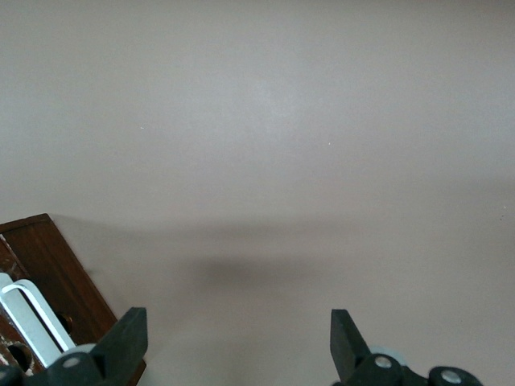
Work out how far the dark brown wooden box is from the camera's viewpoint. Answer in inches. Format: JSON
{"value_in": 19.6}
